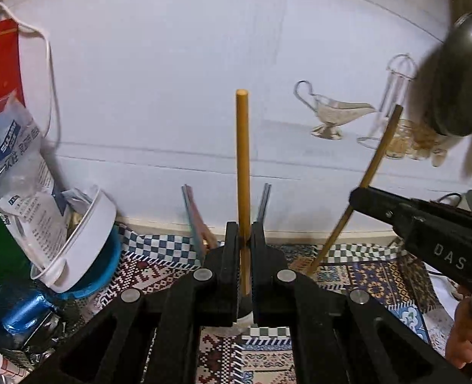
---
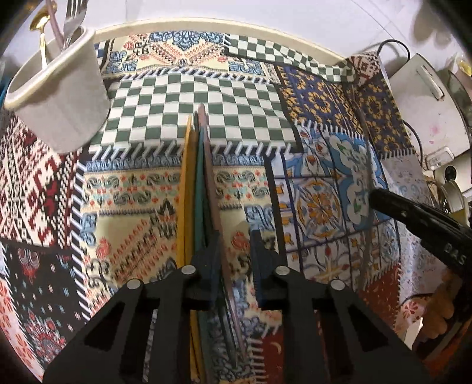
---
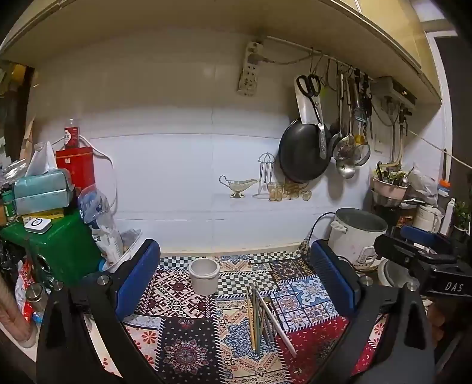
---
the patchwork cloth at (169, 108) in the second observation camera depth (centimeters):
15.5
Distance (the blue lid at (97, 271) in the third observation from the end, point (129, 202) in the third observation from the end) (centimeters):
14.4
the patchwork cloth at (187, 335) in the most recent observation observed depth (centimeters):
34.6
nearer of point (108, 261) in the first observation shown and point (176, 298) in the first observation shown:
point (176, 298) in the first observation shown
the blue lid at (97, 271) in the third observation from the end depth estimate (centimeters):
32.0
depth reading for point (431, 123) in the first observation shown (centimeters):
28.0
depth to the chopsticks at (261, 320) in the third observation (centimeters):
40.4
